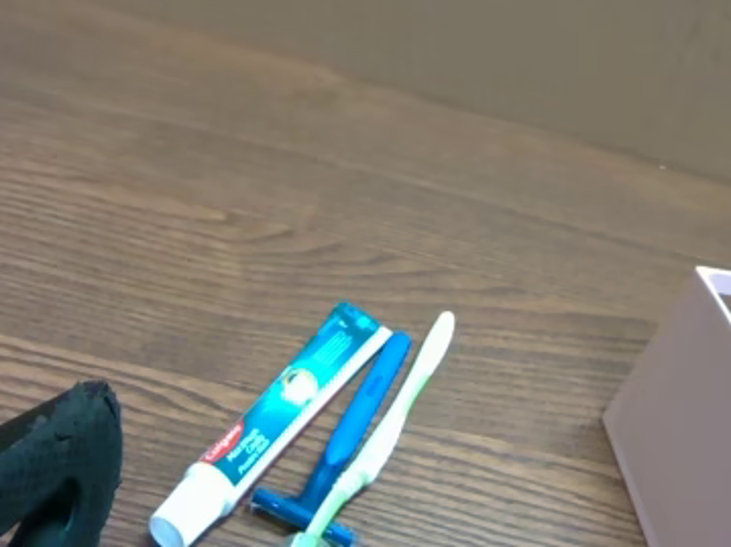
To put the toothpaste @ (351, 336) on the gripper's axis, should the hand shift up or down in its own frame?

Shift down.

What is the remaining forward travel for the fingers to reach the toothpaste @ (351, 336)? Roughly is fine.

I'd say 18 cm.

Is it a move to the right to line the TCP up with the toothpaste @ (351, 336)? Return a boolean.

False

